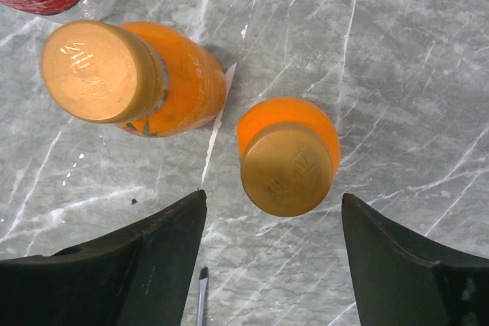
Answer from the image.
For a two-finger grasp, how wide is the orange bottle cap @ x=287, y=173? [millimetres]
39 mm wide.

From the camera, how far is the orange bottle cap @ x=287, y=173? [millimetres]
Roughly 123 mm from the viewpoint.

